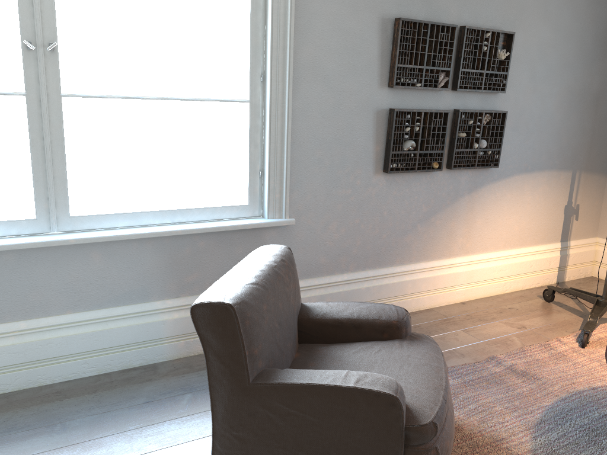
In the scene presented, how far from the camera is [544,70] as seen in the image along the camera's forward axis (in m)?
3.98

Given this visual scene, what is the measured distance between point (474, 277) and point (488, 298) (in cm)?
24

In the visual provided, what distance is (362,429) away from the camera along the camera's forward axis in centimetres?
178

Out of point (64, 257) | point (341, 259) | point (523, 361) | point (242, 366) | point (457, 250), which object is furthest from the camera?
point (457, 250)

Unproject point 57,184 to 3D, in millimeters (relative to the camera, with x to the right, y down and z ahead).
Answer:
(-1219, -196, 2601)

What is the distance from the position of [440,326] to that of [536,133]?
174cm

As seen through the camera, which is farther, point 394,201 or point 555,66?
point 555,66

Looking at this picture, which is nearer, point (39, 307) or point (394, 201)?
point (39, 307)

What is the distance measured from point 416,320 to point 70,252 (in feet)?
7.48

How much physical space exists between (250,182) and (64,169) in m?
1.00

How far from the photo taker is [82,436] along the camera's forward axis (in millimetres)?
2313

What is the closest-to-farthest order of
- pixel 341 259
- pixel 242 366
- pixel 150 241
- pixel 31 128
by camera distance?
pixel 242 366 < pixel 31 128 < pixel 150 241 < pixel 341 259

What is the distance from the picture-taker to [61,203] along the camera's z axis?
2629 mm

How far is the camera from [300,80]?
3.05 m

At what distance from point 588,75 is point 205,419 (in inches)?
153

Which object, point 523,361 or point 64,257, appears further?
point 523,361

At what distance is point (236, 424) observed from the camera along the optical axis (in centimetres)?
189

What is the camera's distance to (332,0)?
3.04m

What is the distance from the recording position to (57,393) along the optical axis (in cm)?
264

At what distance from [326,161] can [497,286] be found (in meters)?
1.92

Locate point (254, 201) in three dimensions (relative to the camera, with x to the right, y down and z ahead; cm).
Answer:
(-29, -14, 312)

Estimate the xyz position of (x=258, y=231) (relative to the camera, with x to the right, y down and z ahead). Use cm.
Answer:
(-27, 4, 314)

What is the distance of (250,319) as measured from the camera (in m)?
1.86
